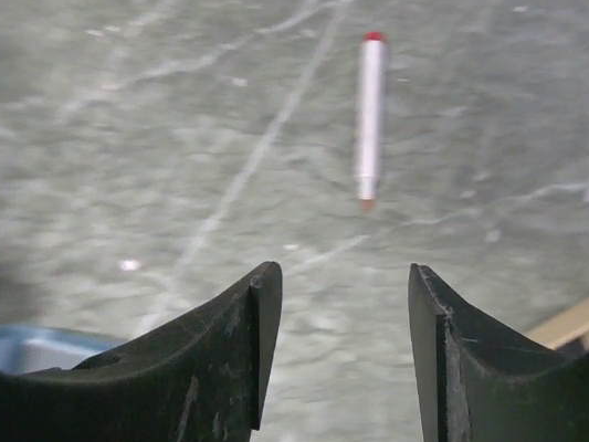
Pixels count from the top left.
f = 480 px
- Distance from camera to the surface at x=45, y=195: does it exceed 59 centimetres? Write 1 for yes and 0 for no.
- 0
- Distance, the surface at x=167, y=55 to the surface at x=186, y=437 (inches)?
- 11.0 inches.
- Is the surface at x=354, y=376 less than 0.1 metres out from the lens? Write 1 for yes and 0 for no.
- 0
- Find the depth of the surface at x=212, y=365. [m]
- 0.089 metres.
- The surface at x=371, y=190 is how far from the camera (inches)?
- 11.8 inches.
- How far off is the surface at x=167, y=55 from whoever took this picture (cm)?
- 31.2 centimetres.
